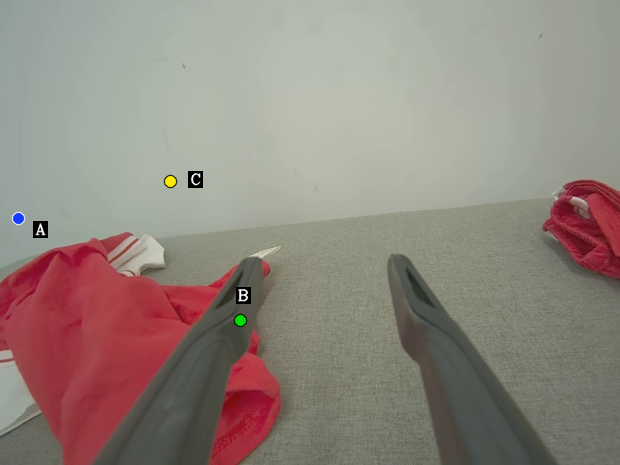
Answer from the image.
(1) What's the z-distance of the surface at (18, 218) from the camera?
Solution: About 30.5 inches from the camera.
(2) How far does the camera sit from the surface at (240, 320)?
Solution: Roughly 3.4 inches from the viewpoint.
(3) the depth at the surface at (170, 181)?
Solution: I'd say 26.2 inches.
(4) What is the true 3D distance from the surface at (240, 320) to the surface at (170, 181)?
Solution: About 25.4 inches.
